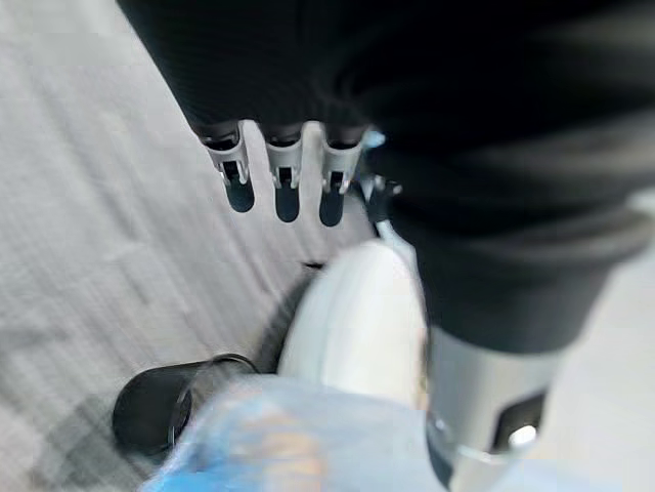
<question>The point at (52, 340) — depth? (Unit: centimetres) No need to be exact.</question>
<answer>roughly 52 cm</answer>
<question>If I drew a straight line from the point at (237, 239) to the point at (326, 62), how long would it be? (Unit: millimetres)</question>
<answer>roughly 879 mm</answer>
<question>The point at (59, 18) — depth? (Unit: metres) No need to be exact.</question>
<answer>roughly 0.61 m</answer>
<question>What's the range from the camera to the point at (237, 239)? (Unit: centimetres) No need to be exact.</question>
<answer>roughly 89 cm</answer>
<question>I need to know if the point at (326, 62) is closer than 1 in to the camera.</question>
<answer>no</answer>
